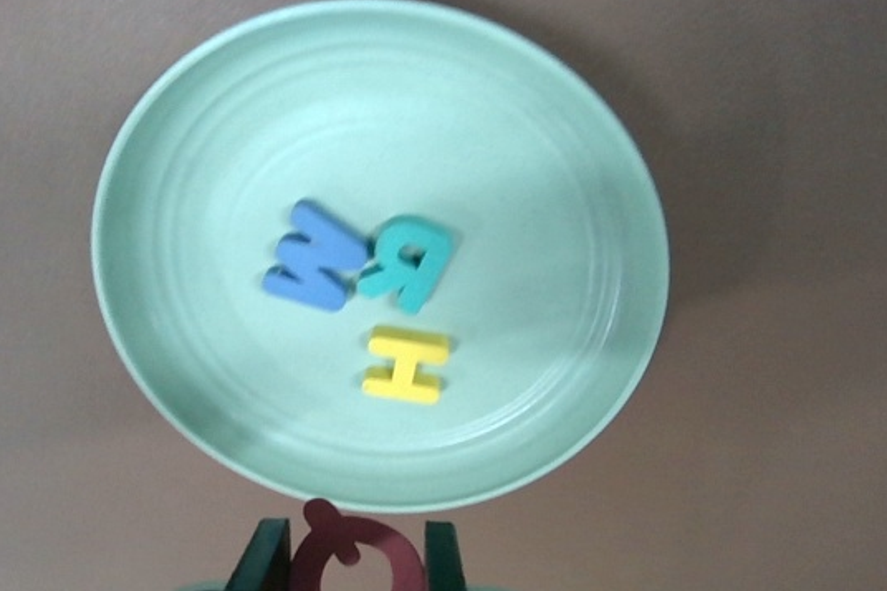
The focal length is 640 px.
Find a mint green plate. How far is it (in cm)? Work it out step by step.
Location: (194, 128)
Edge pixels: (91, 256), (667, 256)
Span in pixels = 667 - 91 = 576 px
True span ≈ 19.4 cm
Distance = focal length * true span / span in pixels = 640 * 19.4 / 576 = 21.6 cm
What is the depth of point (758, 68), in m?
0.200
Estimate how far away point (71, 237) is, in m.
0.250
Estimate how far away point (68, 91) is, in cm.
22.0
